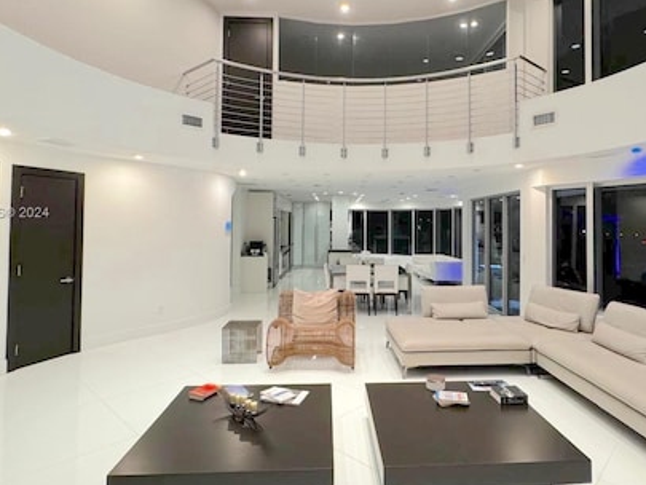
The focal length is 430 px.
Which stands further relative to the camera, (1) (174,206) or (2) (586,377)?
(1) (174,206)

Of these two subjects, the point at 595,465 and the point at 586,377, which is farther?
the point at 586,377

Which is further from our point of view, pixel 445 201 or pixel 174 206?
pixel 445 201

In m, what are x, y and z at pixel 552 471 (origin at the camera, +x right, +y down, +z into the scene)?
(1.41, 1.38, 2.61)

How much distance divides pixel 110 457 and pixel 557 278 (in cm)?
657

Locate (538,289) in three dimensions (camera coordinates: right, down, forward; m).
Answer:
(3.00, 0.63, 5.78)

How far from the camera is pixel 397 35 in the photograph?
29.4 feet

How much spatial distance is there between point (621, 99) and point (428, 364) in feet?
12.5

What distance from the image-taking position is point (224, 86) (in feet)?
27.8

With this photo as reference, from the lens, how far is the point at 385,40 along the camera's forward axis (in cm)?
914

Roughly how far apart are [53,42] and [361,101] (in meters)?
5.11

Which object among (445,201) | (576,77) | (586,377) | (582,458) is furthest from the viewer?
(445,201)

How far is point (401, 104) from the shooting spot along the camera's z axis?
843cm

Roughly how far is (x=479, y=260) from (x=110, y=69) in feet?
26.7

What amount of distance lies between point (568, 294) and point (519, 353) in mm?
1189

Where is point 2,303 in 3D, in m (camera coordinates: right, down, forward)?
(-3.73, 0.69, 5.44)

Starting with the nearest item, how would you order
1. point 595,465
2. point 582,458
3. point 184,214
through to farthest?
1. point 582,458
2. point 595,465
3. point 184,214

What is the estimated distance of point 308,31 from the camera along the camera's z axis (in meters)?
8.92

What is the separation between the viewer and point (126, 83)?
18.4ft

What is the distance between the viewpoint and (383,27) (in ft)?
28.9

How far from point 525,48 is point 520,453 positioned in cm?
681

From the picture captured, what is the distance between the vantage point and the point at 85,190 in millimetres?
6271

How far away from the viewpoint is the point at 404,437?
2.97 m
